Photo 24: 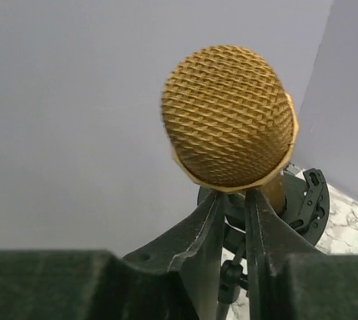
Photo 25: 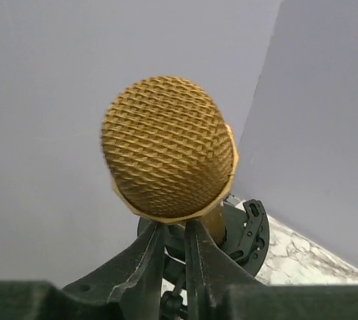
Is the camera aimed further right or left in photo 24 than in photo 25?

left

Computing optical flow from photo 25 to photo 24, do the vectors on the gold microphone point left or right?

right

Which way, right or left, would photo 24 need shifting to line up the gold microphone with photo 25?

left

